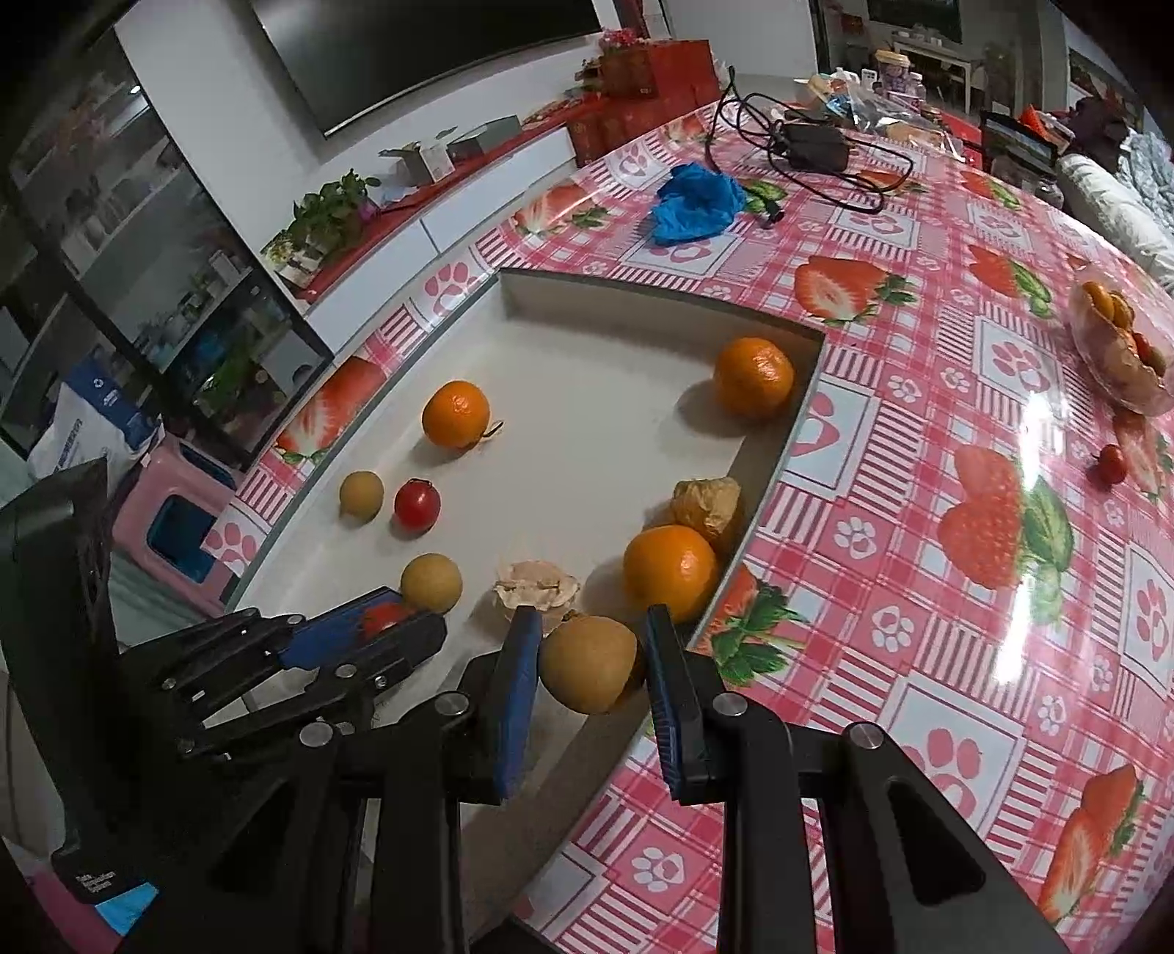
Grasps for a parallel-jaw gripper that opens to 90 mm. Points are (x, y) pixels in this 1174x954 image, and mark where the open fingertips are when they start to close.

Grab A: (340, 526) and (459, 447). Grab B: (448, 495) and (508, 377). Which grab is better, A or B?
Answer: B

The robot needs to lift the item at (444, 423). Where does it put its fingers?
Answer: [[402, 467], [530, 388]]

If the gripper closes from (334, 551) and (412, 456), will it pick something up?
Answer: Yes

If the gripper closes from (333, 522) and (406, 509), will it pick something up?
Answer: No

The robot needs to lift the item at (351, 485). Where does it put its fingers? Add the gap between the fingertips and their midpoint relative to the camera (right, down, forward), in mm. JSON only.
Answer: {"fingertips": [[346, 536], [397, 468]], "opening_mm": 47, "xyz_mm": [-119, 0, 224]}

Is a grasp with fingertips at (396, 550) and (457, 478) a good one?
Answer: Yes

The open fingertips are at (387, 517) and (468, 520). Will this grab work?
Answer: Yes

